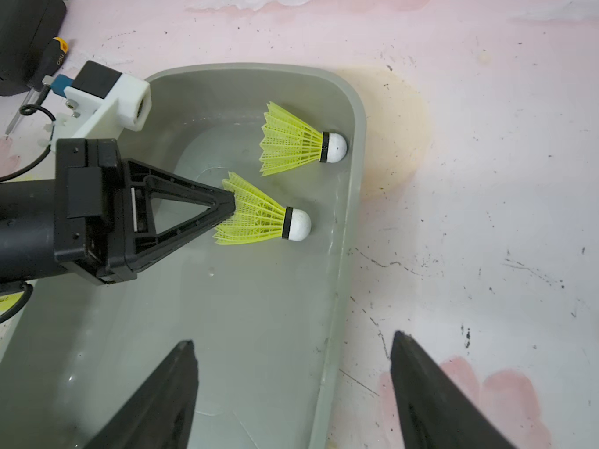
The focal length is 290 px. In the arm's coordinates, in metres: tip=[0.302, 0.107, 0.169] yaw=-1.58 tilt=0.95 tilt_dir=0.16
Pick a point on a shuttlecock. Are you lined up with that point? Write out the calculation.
Shuttlecock: at (261, 217)
Going straight down, the gripper lands at: (327, 352)
Gap right in the picture ≈ -0.052 m
Gap up in the picture ≈ 0.093 m
Picture right, in the arm's axes = (cos(yaw), sin(yaw)) = (cos(-1.58), sin(-1.58)) = (-0.009, -1.000)
Picture up, in the arm's axes = (-sin(yaw), cos(yaw)) = (1.000, -0.009)
Move = gap right * picture right + gap up * picture up = -0.052 * (-0.009, -1.000) + 0.093 * (1.000, -0.009) = (0.093, 0.051) m
New position = tip + move = (0.302, 0.107) + (0.093, 0.051) = (0.395, 0.158) m
Length of the move = sqrt(0.093^2 + 0.051^2) = 0.106 m
Lined up (within 0.02 m)? 0.106 >= 0.02, so no
